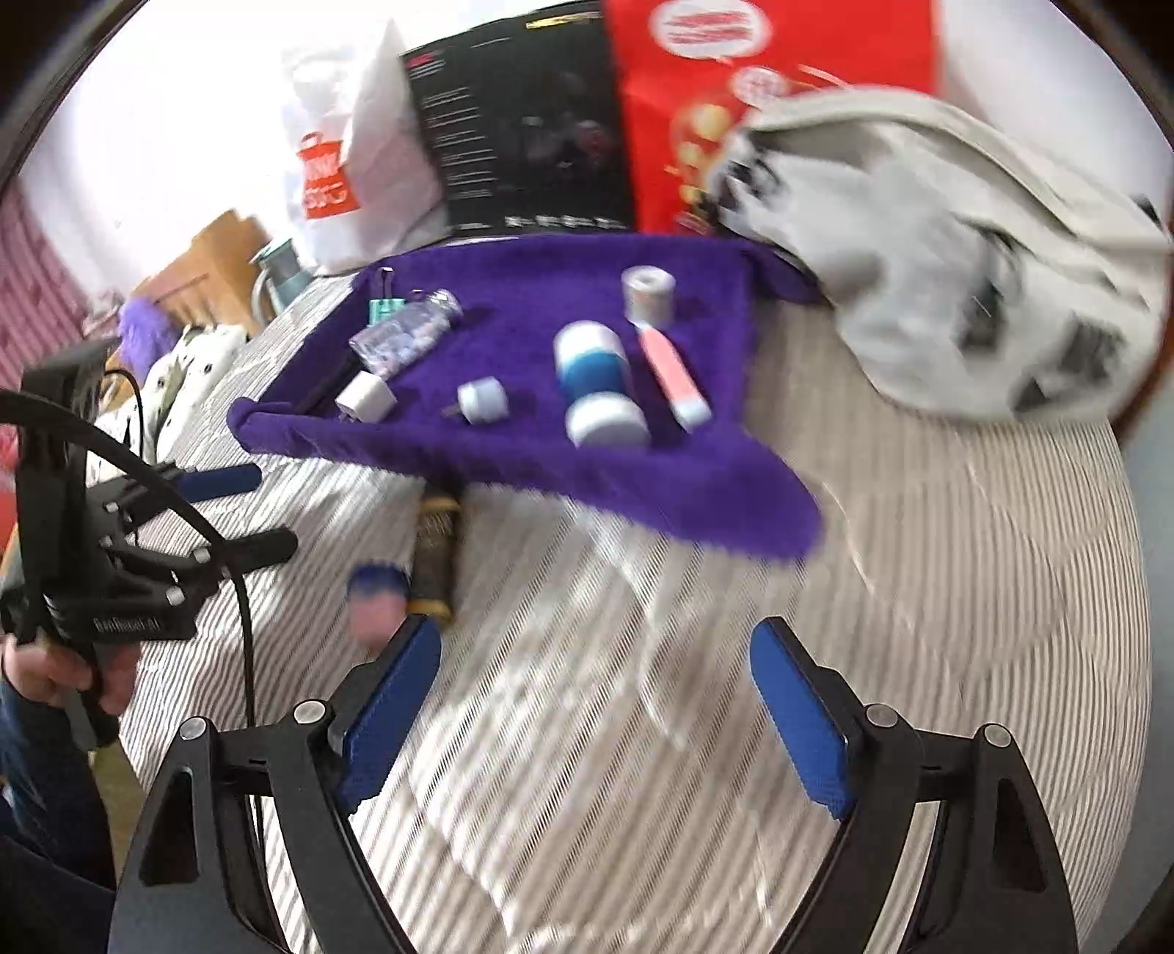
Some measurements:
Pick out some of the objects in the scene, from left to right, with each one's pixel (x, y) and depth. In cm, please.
- white tape roll: [367, 398]; 25.6 cm
- clear plastic bottle: [386, 348]; 27.9 cm
- black cylindrical tube: [431, 594]; 19.5 cm
- white tape roll: [484, 401]; 23.8 cm
- white tape roll: [649, 290]; 25.6 cm
- pink plastic tool: [690, 408]; 22.2 cm
- purple towel: [717, 484]; 17.6 cm

